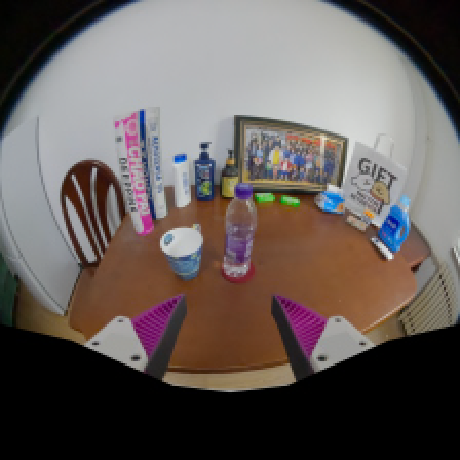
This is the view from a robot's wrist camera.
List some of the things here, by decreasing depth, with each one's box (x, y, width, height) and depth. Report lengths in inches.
- framed group photo: [234, 115, 113, 78], 29.2 in
- bright green object: [255, 193, 20, 10], 29.1 in
- bright green object: [281, 195, 19, 12], 29.0 in
- blue white tissue pack: [314, 185, 31, 29], 27.6 in
- dark blue pump bottle: [195, 142, 21, 59], 24.9 in
- brown wooden chair: [60, 160, 65, 109], 24.3 in
- blue white mug: [160, 226, 43, 55], 16.7 in
- clear plastic bottle: [224, 183, 33, 96], 12.7 in

